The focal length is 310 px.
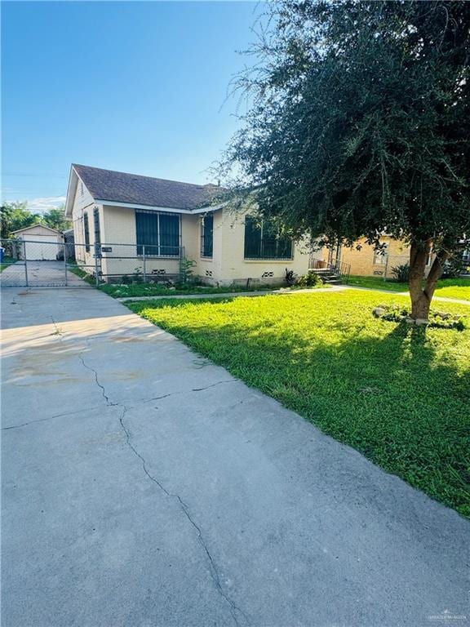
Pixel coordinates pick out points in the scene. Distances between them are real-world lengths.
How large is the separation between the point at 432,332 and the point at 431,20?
5043 mm

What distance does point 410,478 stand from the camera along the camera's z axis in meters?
2.22

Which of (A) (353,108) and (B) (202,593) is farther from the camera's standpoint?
(A) (353,108)

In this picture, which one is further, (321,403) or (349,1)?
(349,1)

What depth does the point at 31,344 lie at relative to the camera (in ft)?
16.4

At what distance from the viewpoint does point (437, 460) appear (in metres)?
2.41

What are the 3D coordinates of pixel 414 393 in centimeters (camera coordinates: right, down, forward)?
(207, 93, 359)

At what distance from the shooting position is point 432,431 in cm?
281

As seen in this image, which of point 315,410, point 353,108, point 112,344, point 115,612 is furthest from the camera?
point 112,344

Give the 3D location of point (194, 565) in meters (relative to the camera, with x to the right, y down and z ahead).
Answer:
(-0.21, 1.28, 1.58)

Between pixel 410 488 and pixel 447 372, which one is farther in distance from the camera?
pixel 447 372

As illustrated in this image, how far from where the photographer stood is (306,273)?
1459 cm

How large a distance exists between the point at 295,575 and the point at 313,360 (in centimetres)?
327

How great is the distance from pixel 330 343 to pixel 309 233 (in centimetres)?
281

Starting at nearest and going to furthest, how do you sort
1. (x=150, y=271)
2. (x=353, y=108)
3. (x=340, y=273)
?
(x=353, y=108), (x=150, y=271), (x=340, y=273)

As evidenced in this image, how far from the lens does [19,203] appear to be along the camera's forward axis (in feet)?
133

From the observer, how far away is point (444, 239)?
5.14 m

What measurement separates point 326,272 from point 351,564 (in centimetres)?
1540

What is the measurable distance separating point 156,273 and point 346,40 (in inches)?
403

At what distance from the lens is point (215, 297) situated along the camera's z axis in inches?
400

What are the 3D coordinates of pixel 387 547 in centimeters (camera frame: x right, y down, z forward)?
(84, 128, 171)

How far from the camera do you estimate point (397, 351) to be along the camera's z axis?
204 inches

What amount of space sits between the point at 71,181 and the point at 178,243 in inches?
319
